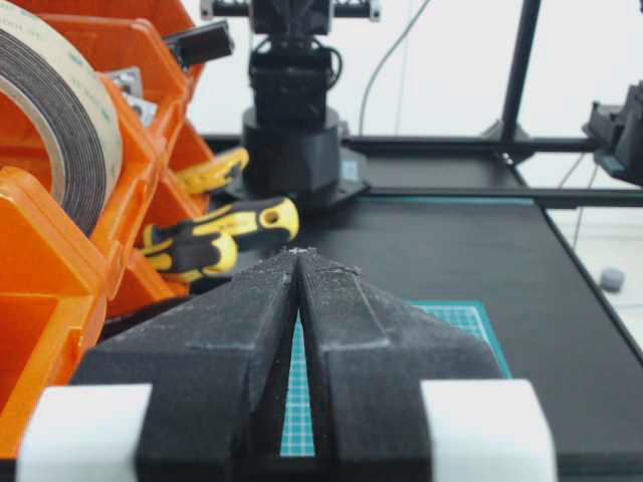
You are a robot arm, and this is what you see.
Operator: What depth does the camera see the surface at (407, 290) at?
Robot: Its depth is about 627 millimeters.
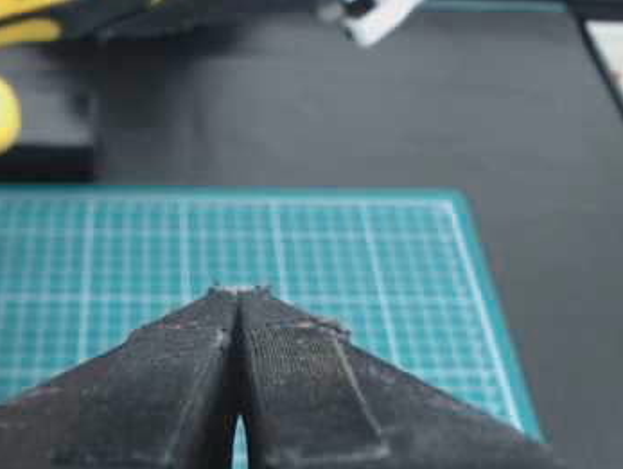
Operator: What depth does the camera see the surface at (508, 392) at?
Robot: Its depth is about 523 millimeters.
